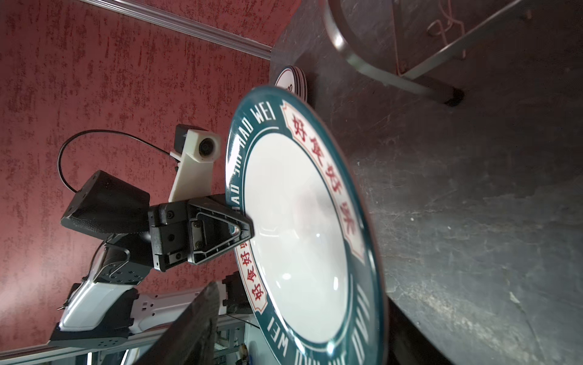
Q: I'm wondering how far the surface at (496, 172) is from the surface at (342, 182).
(a) 34.3 cm
(b) 18.7 cm
(c) 62.9 cm
(d) 10.2 cm
A: b
Q: The surface at (485, 286) — depth?
(a) 17.6 cm
(b) 26.5 cm
A: a
Q: how far away is the surface at (287, 98) from the camera in this shot
(a) 19.8 cm
(b) 9.6 cm
(c) 85.2 cm
(d) 41.1 cm
A: b
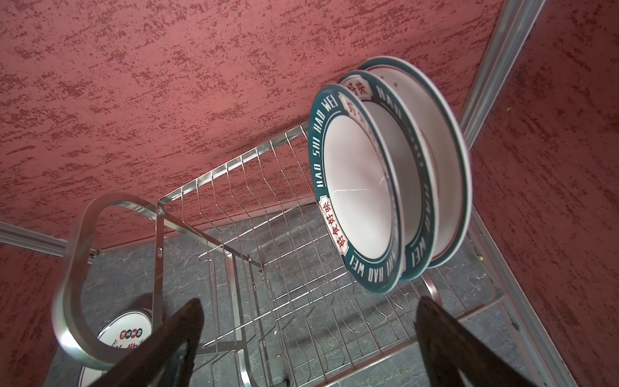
Q: I'm wondering how far the surface at (272, 147) is from the surface at (519, 315).
(a) 35.5 cm
(b) 22.9 cm
(c) 55.3 cm
A: c
Q: The surface at (272, 147) — depth?
(a) 30.4 cm
(b) 18.8 cm
A: a
Q: how far away is the surface at (386, 162) from the camera in this shot
(a) 29.4 cm
(b) 14.1 cm
A: b
